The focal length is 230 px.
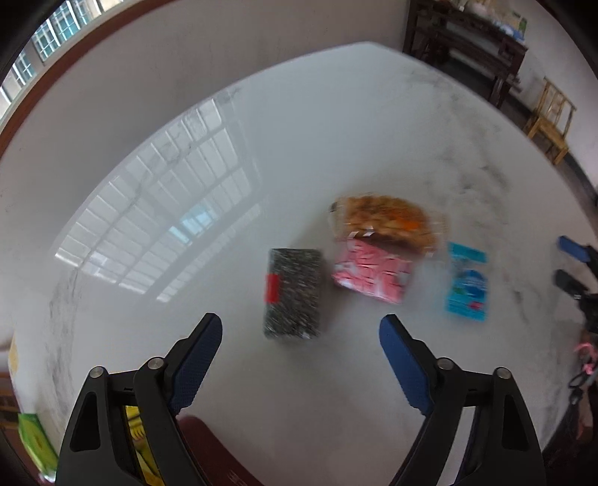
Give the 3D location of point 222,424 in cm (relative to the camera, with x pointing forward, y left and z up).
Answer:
(13.2, 5.8, -13.1)

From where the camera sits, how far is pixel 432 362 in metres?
0.068

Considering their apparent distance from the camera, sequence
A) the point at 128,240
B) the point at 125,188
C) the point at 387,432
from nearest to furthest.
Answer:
the point at 387,432
the point at 128,240
the point at 125,188

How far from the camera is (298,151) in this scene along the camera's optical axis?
0.214 metres

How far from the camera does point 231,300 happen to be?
16.7 cm

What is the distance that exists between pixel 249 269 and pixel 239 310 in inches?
1.27

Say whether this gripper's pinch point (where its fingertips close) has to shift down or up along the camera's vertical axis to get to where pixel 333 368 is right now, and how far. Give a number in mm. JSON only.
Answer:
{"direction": "down", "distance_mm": 45}

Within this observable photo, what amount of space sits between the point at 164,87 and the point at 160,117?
0.348 ft

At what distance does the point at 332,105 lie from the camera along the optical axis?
24.0 cm

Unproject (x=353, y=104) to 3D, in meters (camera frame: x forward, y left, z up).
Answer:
(0.241, -0.067, 0.187)

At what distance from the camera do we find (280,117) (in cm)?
23.8

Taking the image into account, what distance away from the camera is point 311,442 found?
0.124 m

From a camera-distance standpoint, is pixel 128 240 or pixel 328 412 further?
pixel 128 240

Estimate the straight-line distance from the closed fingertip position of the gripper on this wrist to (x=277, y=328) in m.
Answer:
0.016

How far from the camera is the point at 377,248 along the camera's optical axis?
148 millimetres

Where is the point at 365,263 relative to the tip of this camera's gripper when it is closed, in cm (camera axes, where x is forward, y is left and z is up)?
(1.2, -4.2, 2.8)

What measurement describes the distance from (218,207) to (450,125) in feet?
1.000

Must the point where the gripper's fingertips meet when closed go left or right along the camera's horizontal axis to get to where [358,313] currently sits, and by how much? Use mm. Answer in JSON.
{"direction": "right", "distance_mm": 42}

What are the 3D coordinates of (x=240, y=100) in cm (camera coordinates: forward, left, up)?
(26.3, 8.3, 21.4)

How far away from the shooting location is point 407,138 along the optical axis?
21.3cm

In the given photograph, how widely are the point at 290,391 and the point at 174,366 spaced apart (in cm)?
10.0

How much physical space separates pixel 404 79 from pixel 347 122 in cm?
18.4

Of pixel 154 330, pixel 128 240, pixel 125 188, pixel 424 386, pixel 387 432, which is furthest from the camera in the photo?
pixel 125 188

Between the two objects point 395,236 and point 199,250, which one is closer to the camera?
point 395,236

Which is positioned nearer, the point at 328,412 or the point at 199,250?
the point at 328,412

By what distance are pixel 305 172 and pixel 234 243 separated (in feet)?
0.297

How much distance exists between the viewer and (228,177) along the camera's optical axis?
8.27 inches
